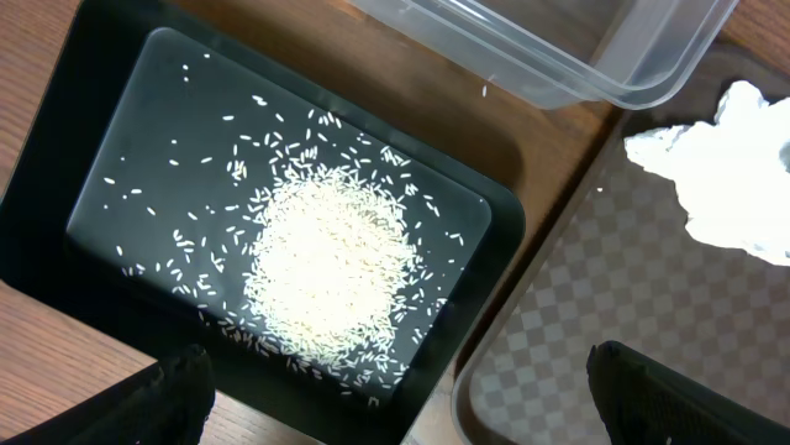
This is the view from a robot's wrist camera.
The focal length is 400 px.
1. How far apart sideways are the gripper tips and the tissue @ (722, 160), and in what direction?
Right by 20.1 centimeters
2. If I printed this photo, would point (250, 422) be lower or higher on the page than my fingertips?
Lower
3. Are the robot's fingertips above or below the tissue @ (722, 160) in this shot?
Below
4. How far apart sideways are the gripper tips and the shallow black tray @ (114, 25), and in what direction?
Left by 16.3 centimeters
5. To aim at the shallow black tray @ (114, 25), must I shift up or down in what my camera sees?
Up
